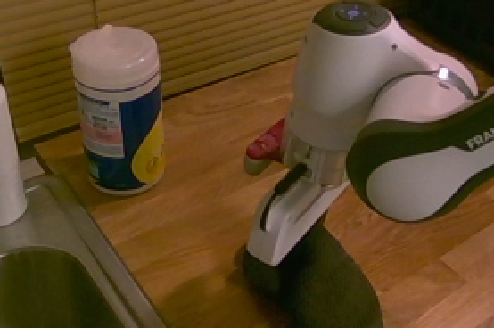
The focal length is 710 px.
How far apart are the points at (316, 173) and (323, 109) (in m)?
0.08
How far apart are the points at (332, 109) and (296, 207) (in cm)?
10.8
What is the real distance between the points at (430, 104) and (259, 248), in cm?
23.7
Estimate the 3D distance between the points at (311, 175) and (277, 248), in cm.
7.9
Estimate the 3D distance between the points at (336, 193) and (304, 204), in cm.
8.9
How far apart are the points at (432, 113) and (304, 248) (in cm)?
28.4
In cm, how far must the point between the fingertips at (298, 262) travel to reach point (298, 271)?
2.2
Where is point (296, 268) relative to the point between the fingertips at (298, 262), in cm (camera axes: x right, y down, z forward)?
-0.2, 0.0, -2.4
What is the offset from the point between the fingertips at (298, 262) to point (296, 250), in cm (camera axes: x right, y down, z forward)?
-0.1, -2.6, -4.9
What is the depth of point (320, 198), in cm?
75.0
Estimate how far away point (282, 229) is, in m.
0.69
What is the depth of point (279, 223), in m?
0.69
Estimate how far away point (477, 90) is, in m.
0.67
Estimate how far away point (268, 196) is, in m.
0.69
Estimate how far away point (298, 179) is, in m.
0.70
